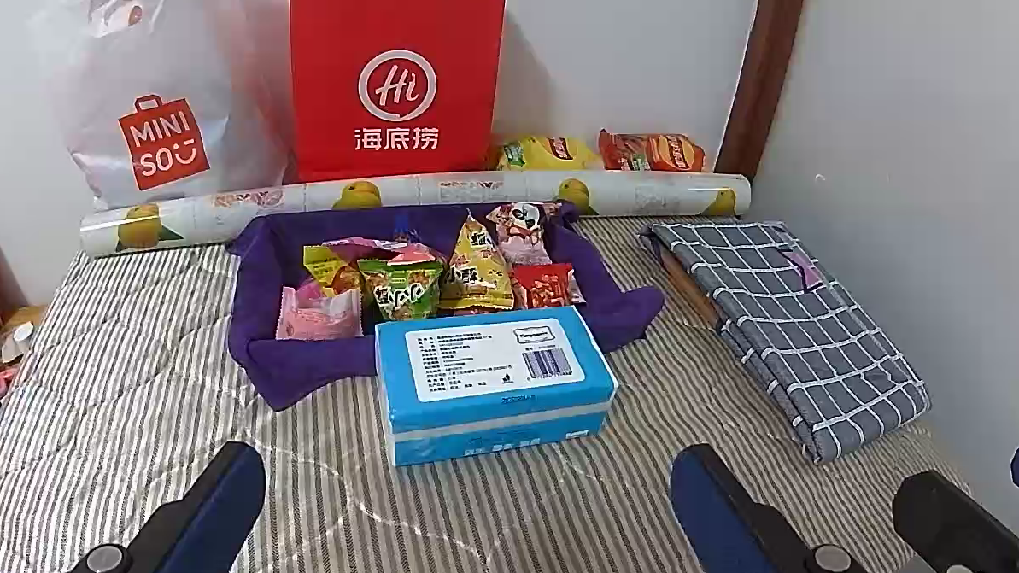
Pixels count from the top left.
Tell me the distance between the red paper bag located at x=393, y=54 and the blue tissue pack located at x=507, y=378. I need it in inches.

14.4

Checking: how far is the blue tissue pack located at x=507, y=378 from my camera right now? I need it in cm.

34.3

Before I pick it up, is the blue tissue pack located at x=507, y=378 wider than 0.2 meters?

no

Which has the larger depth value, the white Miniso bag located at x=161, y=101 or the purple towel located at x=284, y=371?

white Miniso bag

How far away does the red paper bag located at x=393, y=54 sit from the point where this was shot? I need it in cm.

50.5

